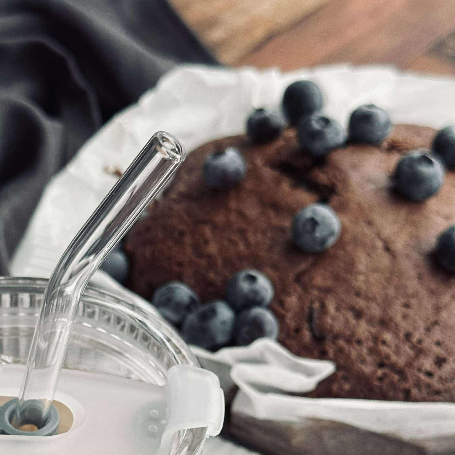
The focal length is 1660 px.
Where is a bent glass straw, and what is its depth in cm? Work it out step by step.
Location: (83, 271)
Edge pixels: (12, 423), (162, 132)
Size in pixels = sqrt((162 - 12)^2 + (423 - 132)^2) = 327 px
True size ≈ 7.7 cm
Depth = focal length * true size / size in pixels = 1660 * 7.7 / 327 = 39.1 cm
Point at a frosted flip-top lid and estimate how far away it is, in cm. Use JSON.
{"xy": [77, 420], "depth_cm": 40.5}
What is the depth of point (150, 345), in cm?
42.3
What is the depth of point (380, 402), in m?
0.536
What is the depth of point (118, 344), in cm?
43.3
